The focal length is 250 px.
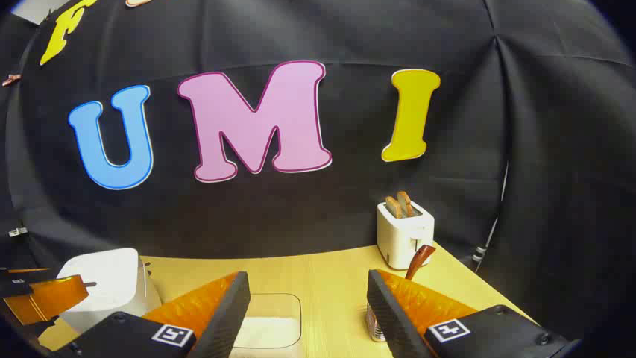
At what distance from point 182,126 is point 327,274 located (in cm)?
59.6

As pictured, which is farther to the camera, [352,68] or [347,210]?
[347,210]

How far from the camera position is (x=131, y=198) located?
0.544 m

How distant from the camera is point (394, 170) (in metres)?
0.688

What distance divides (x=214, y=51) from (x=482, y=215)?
996 millimetres

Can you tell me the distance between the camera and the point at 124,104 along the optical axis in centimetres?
43.3

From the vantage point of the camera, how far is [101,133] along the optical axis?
17.22 inches

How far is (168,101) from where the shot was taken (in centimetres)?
47.0

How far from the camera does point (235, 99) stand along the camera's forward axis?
0.502m

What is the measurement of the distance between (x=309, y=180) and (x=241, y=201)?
194mm

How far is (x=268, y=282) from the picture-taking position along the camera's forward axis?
1.988 ft

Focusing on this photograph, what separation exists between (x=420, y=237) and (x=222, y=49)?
0.720 meters

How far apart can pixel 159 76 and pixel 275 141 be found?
1.169ft

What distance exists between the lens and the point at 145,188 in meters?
0.540

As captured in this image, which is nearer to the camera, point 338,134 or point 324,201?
point 338,134

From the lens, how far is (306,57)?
1.649 ft

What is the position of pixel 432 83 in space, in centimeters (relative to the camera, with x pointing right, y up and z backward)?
(32.9, 29.9, -57.4)

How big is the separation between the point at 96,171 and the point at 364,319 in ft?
2.732

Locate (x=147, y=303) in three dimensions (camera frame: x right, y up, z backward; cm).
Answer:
(-29.0, -25.4, -28.3)

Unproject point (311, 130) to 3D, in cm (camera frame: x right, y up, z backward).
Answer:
(-1.5, 13.4, -56.8)

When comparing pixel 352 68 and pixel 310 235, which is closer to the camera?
pixel 352 68
